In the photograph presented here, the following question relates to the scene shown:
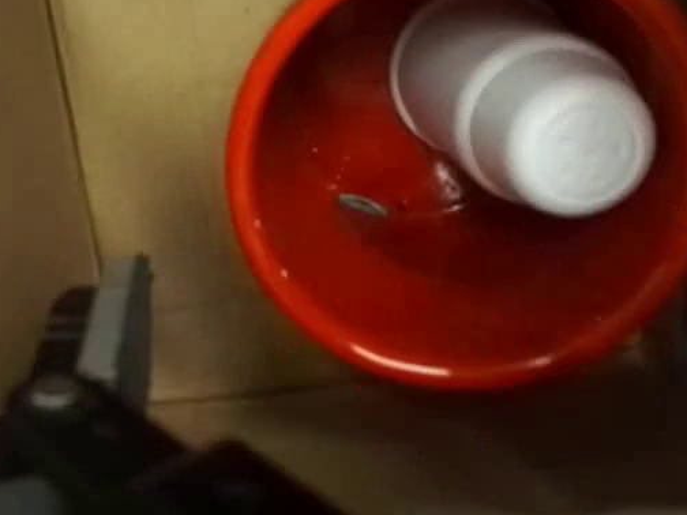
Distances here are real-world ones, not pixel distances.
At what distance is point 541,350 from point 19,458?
126 mm

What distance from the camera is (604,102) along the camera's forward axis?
0.187m

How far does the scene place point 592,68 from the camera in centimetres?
19.0

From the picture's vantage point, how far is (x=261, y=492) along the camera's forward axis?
0.093 m

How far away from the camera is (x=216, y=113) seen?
26.9cm

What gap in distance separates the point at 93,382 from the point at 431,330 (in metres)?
0.115

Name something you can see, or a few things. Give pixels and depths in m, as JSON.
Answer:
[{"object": "likely salt shaker", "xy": [536, 112], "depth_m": 0.188}, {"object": "red mug", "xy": [346, 124], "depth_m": 0.256}]

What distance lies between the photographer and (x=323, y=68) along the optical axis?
9.80 inches

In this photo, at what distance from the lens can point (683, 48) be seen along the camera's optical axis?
19.3 cm

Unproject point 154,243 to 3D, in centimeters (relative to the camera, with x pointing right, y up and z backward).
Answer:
(-5.4, 0.4, -28.3)

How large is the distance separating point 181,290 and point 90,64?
0.230 ft

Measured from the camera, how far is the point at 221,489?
0.305ft

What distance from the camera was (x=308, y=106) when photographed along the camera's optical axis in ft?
0.818

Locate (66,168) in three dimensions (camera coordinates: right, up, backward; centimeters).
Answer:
(-7.4, 2.4, -25.8)
